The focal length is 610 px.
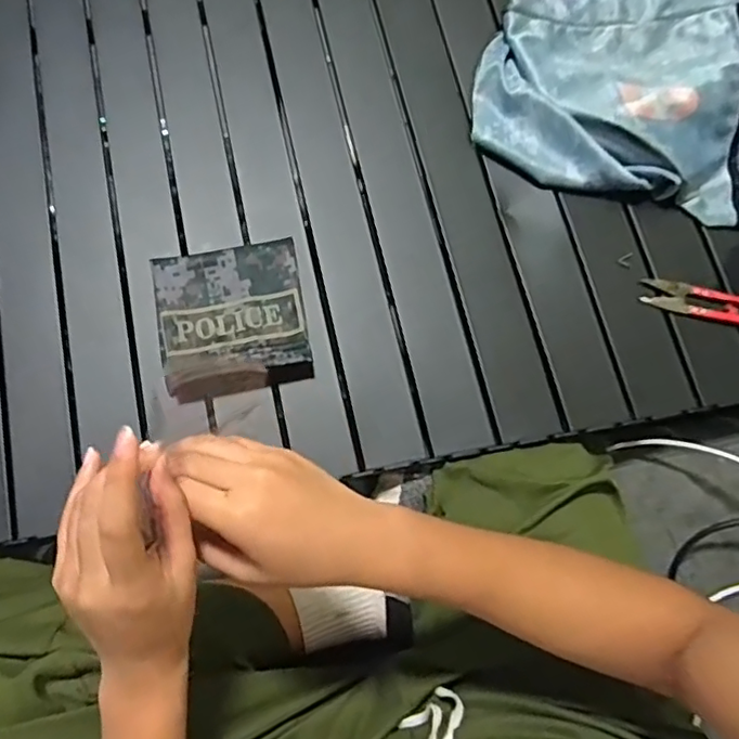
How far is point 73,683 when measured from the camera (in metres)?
0.366

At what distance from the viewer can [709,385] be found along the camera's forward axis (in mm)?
573

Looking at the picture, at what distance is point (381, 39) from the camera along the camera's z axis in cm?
63.4

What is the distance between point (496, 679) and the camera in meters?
0.456

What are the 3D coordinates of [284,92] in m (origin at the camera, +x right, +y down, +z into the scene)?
(-0.089, -0.274, 0.604)

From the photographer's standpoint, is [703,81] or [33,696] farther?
[703,81]

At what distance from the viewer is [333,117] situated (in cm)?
60.3

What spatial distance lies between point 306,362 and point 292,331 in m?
0.032

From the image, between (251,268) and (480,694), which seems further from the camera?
(251,268)

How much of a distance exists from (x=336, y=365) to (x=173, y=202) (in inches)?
8.74

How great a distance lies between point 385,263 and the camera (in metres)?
0.569

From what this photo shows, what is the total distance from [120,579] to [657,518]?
1.584 ft

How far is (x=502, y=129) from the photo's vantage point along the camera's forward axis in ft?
2.008

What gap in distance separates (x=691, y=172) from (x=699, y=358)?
0.532 feet

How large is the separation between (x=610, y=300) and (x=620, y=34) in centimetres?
27.8

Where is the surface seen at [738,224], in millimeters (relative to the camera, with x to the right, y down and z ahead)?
(325, -130, 615)

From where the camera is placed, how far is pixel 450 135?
60.8 centimetres

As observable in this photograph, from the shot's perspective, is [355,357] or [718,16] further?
[718,16]

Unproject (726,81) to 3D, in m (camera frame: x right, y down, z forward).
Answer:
(0.315, -0.260, 0.617)

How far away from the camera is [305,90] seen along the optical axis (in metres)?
0.607

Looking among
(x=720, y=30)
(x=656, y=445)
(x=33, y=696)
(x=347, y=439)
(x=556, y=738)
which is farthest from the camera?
(x=720, y=30)

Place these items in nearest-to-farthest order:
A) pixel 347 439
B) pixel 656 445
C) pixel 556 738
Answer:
1. pixel 556 738
2. pixel 347 439
3. pixel 656 445

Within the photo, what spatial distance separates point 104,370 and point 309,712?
0.319m
